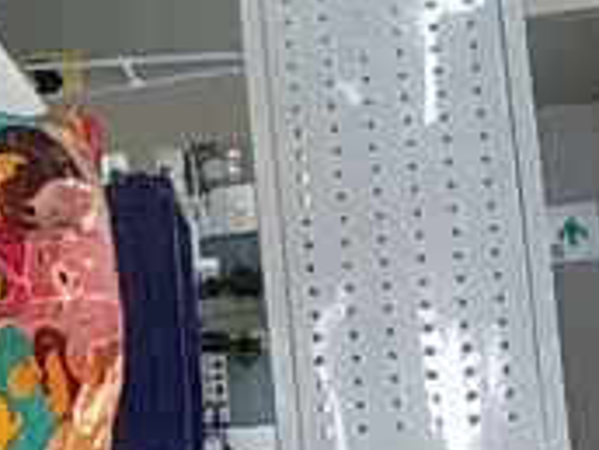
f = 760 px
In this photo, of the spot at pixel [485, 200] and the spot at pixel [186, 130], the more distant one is the spot at pixel [186, 130].
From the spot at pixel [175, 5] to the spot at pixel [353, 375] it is two hundred two centimetres.
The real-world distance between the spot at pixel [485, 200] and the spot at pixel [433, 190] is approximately four centimetres.
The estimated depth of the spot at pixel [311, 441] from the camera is fifty-three centimetres.
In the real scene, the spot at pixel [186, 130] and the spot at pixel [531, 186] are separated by two hundred seven centimetres, point to point.
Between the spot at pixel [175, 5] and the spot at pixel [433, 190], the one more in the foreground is the spot at pixel [433, 190].
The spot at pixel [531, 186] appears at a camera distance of fifty-seven centimetres.
